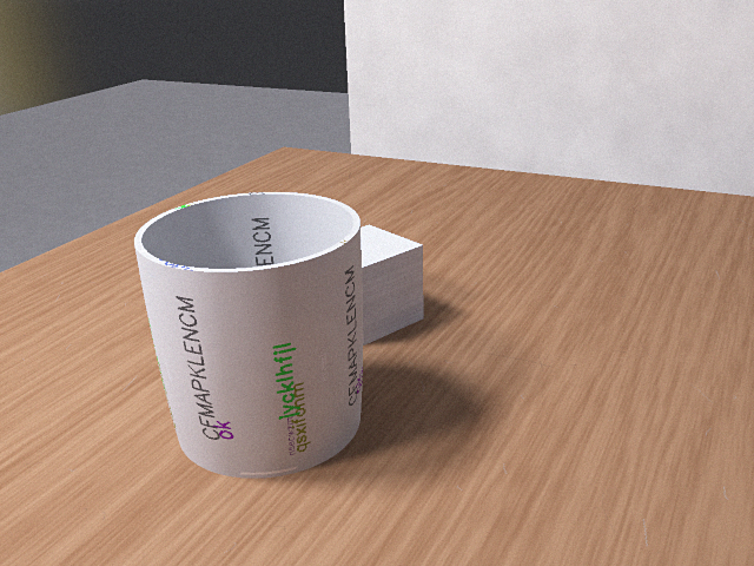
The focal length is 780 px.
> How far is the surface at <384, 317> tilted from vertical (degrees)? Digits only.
0
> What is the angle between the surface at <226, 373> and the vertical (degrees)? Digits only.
2
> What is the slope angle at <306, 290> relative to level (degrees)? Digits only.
90
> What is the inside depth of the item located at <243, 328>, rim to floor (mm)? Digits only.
101
